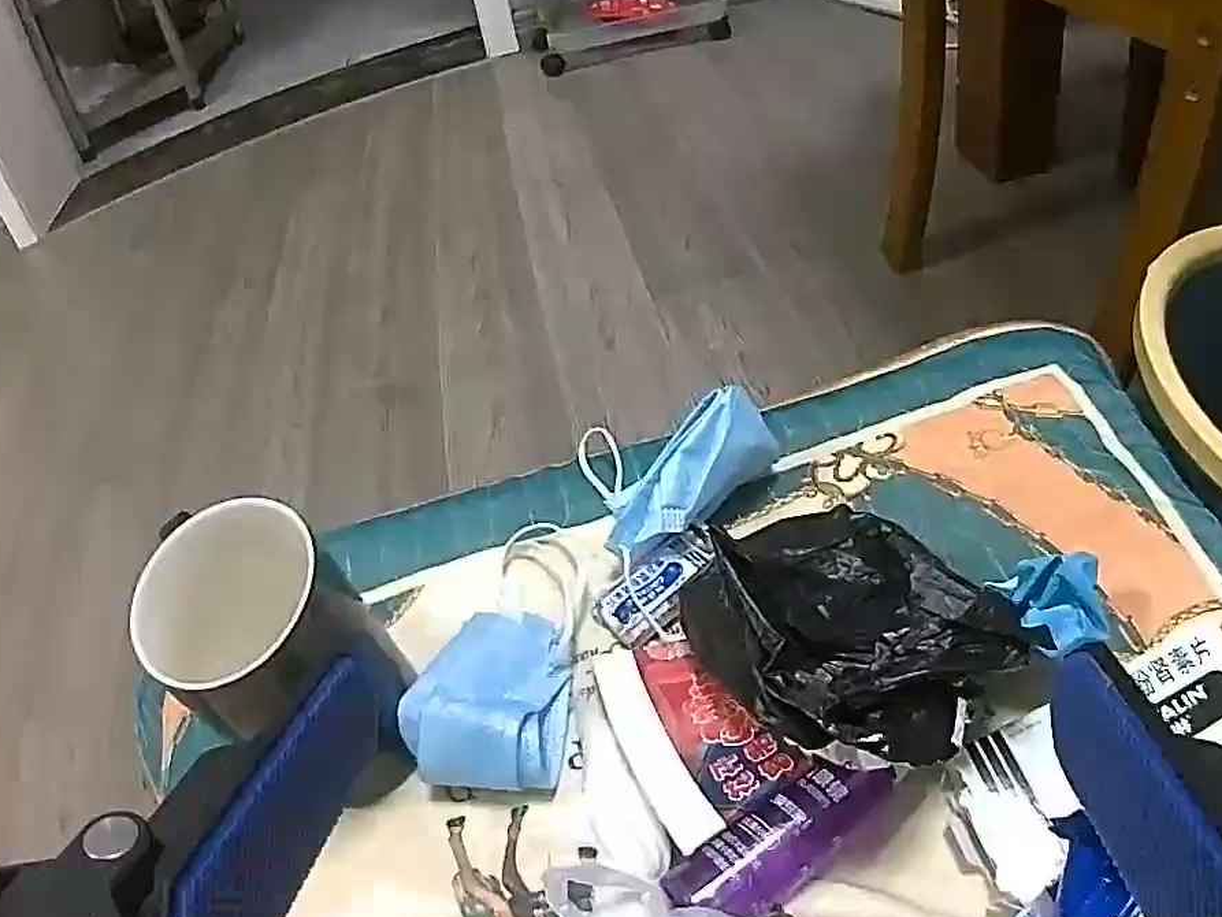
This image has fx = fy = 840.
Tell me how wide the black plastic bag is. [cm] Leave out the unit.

9.5

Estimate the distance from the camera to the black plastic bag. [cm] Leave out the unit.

27.7

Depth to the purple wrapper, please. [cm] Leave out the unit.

26.0

